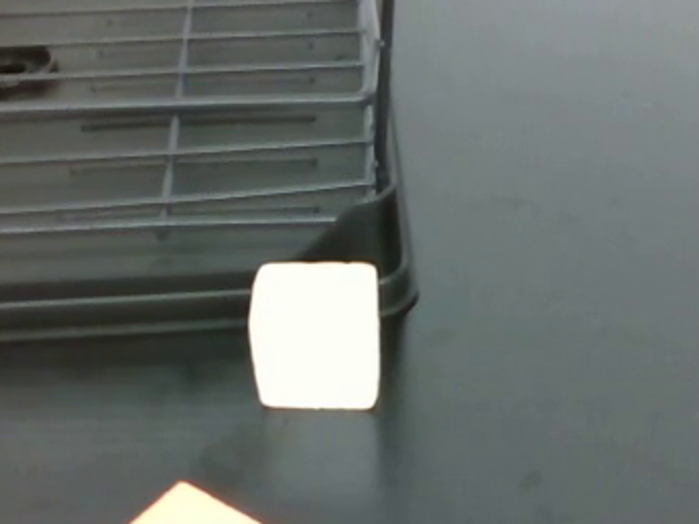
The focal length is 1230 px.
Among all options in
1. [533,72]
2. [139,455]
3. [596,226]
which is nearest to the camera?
[139,455]

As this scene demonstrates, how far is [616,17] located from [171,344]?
293 millimetres

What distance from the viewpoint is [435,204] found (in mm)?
460

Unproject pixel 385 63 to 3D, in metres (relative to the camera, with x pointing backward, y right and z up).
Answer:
(-0.391, 0.011, 0.061)

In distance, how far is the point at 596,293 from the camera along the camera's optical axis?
417mm

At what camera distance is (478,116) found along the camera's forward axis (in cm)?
51.1

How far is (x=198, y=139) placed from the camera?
1.600 ft

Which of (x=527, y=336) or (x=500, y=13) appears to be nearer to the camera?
(x=527, y=336)

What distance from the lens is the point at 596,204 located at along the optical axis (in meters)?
0.460

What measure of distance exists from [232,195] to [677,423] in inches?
6.88

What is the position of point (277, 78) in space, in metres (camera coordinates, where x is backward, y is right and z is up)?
(-0.528, -0.030, 0.077)

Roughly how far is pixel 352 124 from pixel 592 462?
0.193 m

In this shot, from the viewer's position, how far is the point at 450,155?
1.599 ft

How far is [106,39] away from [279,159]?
124 millimetres

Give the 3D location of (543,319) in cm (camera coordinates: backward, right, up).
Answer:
(-40.6, 6.4, -1.9)

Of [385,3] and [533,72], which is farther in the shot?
[533,72]

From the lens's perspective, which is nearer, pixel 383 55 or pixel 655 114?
pixel 383 55

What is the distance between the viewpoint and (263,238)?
43.2 centimetres

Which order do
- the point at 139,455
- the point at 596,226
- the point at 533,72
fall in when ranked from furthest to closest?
the point at 533,72
the point at 596,226
the point at 139,455

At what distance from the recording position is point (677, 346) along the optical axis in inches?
15.53

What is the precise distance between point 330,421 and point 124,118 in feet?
0.616

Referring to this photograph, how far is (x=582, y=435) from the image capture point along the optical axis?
36.2 cm

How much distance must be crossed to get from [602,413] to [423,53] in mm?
234
